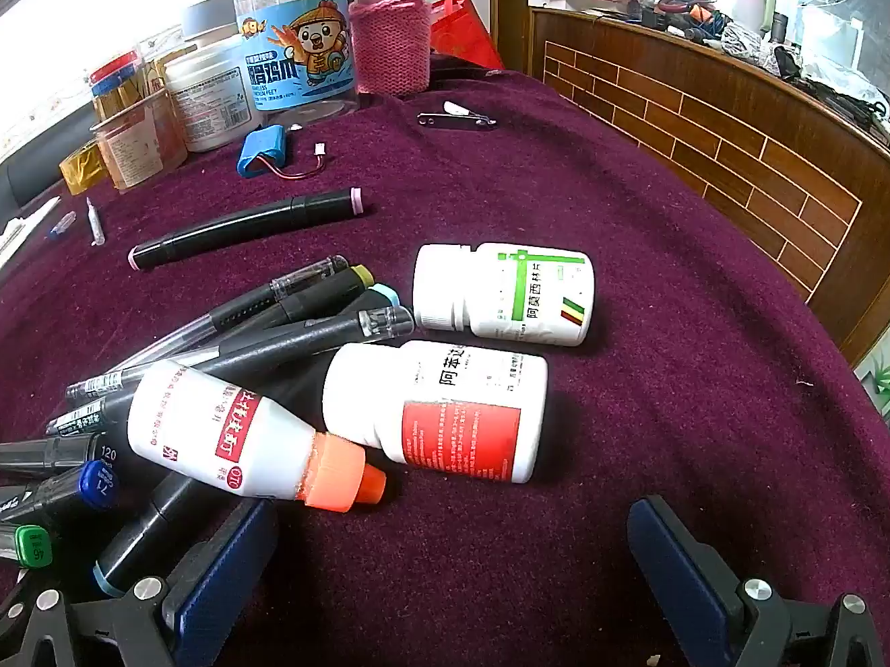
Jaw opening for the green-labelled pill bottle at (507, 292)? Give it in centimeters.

3.2 cm

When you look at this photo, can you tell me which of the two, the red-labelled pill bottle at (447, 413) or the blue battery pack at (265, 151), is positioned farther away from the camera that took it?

the blue battery pack

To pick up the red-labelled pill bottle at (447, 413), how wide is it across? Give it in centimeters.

3.1 cm

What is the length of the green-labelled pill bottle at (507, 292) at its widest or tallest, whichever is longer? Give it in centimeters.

5.9 cm

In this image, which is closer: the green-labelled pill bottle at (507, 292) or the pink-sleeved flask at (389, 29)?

the green-labelled pill bottle

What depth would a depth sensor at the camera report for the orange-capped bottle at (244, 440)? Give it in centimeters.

9.0 cm

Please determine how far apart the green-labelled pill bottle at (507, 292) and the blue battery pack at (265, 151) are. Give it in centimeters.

22.8 cm

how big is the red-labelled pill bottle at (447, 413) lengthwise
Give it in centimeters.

5.6 cm

